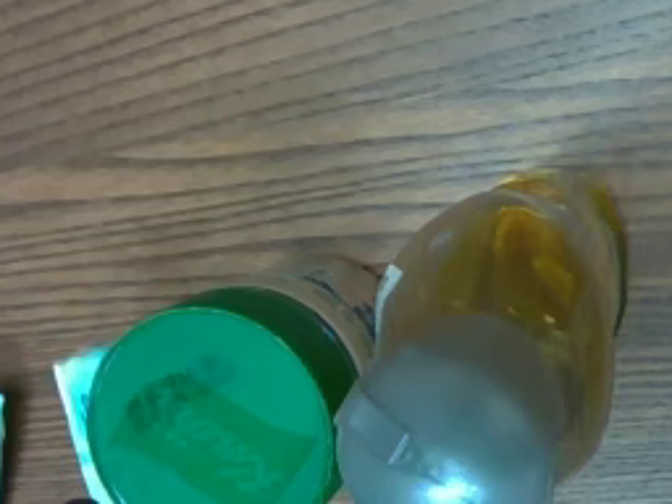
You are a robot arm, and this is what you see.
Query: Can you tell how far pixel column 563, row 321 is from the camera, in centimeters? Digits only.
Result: 14.1
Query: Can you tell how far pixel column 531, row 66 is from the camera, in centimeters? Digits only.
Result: 26.1
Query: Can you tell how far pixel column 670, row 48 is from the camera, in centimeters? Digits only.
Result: 24.5
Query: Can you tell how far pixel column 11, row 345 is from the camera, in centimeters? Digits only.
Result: 34.1
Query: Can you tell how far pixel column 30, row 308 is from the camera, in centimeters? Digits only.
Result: 33.6
